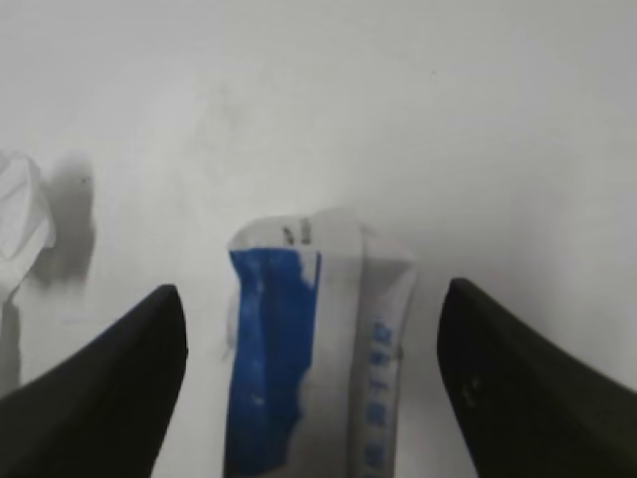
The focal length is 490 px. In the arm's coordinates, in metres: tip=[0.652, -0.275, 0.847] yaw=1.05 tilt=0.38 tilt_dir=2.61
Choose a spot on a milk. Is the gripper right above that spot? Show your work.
Milk: at (314, 340)
Going straight down, the gripper lands at: (315, 323)
Gap right in the picture ≈ -0.001 m
Gap up in the picture ≈ 0.008 m, after correcting for the viewing angle (in raw pixels, the point is below the landing spot)
Picture right, in the arm's axes = (cos(yaw), sin(yaw)) = (cos(1.05), sin(1.05)) = (0.498, 0.867)
Picture up, in the arm's axes = (-sin(yaw), cos(yaw)) = (-0.867, 0.498)
Move = gap right × picture right + gap up × picture up = -0.001 × (0.498, 0.867) + 0.008 × (-0.867, 0.498) = (-0.007, 0.003) m
New position = tip + move = (0.652, -0.275) + (-0.007, 0.003) = (0.645, -0.272) m
Length of the move = √((-0.007)² + 0.003²) = 0.008 m
Lined up (within 0.02 m)? 0.008 < 0.02, so yes
